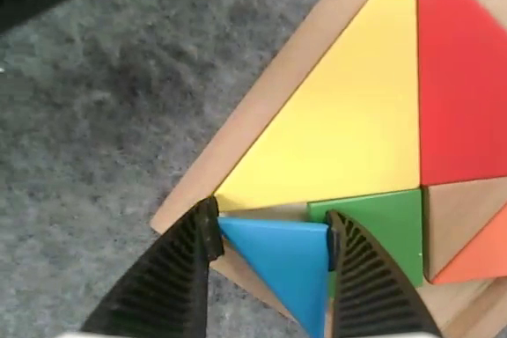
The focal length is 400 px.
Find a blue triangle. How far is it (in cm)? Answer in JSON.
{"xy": [286, 253], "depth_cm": 11.4}
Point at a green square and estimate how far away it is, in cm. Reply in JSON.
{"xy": [392, 215], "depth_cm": 13.0}
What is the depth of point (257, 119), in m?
0.12
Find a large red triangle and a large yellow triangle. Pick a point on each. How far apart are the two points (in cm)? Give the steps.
Large red triangle: at (491, 107), depth ≈ 12.2 cm
Large yellow triangle: at (343, 138), depth ≈ 12.2 cm
Gap across the image ≈ 4.6 cm
Depth gap = 12.2 - 12.2 = 0.0 cm
Straight-line distance = sqrt(gap across the image^2 + depth gap^2) = sqrt(4.6^2 + 0.0^2) = 4.6 cm
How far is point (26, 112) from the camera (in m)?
0.12
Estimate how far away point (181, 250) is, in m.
0.10
